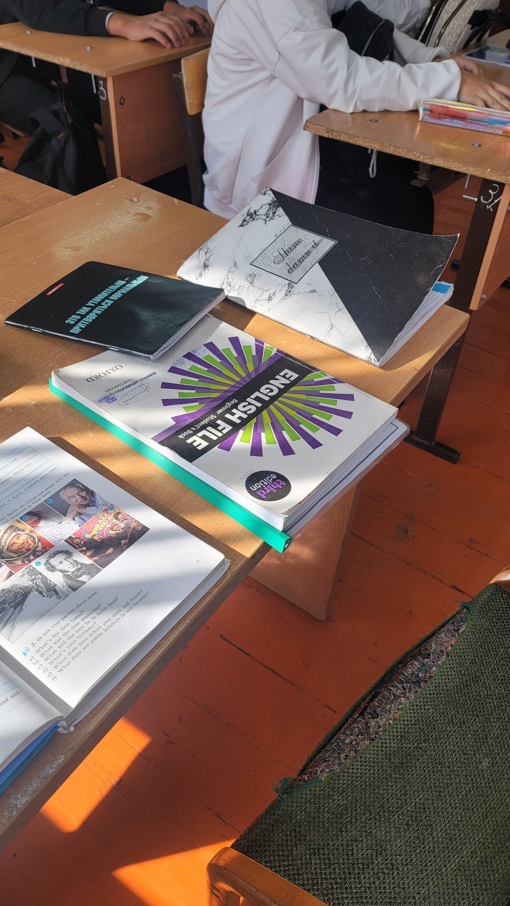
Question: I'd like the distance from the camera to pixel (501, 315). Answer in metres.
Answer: 2.015 m

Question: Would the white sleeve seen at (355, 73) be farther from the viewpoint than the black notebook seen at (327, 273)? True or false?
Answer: True

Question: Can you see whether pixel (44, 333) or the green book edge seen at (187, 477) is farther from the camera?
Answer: Pixel (44, 333)

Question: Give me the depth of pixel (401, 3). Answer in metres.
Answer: 1.738 m

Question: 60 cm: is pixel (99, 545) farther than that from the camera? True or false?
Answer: True

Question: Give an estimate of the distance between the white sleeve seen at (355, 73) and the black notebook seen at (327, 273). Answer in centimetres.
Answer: 62.1 cm

